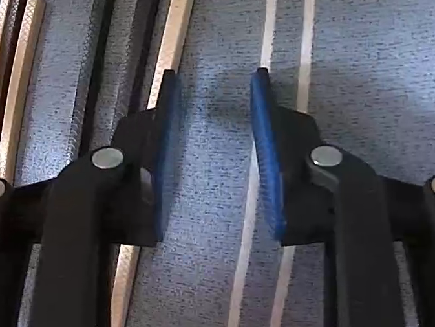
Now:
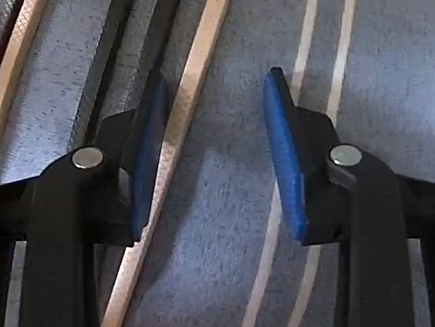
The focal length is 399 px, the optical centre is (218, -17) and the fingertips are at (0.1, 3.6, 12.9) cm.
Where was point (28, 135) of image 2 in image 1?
[39, 137]
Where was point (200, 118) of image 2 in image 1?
[180, 102]
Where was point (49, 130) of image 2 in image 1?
[56, 130]
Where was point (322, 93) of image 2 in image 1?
[292, 68]
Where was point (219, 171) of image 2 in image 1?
[200, 151]
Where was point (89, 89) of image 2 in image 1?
[81, 88]
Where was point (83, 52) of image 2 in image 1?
[76, 56]
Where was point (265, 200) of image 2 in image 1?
[243, 176]
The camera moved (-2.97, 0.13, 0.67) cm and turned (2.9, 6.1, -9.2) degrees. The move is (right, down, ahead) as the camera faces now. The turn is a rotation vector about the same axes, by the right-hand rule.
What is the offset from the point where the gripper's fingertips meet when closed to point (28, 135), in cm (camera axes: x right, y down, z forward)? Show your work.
In image 1: (39, 137)
Lens distortion: too large to triangulate
Depth by eye ≈ 12.6 cm
Right of the camera ≈ -6.9 cm
Down from the camera ≈ 5.6 cm
Offset = (right, down, depth) − fingertips = (-6.9, 5.6, 12.6) − (0.1, 3.6, 12.9) = (-7.0, 2.0, -0.3) cm
Is that point where the fingertips would close? no
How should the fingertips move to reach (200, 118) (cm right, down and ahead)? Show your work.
In image 1: (180, 102)
Lens distortion: small
Corrected for the turn = (180, 102) rotated by (-2.9, -6.1, 9.2) degrees = (115, 115)
Parallax in x = 115 − 200 = -85 px
Pixels from centre = 115 − 218 = -103 px
Depth = (focal length × move right − pixels from centre × move ahead) ÷ parallax = (399 × (-2.97) − (-103) × 0.67) ÷ (-85) = (-1185.03 − (-69.01)) ÷ (-85) = -1116.02 ÷ (-85) = 13.1 cm
Right of the camera ≈ -0.6 cm
Down from the camera ≈ 4.7 cm
Offset = (right, down, depth) − fingertips = (-0.6, 4.7, 13.1) − (0.1, 3.6, 12.9) = (-0.7, 1.1, 0.2) cm
Is that point where the fingertips would close? maybe
